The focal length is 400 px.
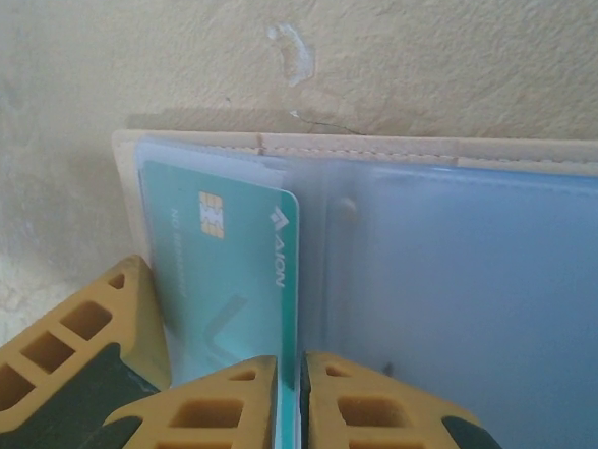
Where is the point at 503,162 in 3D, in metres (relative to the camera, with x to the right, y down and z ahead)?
(0.036, -0.011, 0.072)

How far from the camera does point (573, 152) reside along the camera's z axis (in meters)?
0.066

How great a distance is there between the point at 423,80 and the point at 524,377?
0.060m

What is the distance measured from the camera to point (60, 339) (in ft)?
0.315

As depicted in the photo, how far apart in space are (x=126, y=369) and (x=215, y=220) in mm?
43

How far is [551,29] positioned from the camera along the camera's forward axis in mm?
64

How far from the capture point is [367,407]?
0.239 feet

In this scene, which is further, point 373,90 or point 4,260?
point 4,260

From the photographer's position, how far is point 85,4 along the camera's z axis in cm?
12.5

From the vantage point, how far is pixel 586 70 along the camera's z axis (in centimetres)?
6.3

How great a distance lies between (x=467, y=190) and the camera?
0.075 meters

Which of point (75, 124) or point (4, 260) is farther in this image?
point (4, 260)

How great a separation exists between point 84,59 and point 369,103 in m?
0.104

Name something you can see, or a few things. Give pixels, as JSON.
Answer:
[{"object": "clear sleeve", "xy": [221, 173]}]

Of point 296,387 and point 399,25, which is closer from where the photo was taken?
point 399,25

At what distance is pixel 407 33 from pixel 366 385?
0.066 metres

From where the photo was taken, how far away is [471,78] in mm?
71

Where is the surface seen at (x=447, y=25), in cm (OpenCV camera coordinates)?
(2.6, -3.5, 7.1)
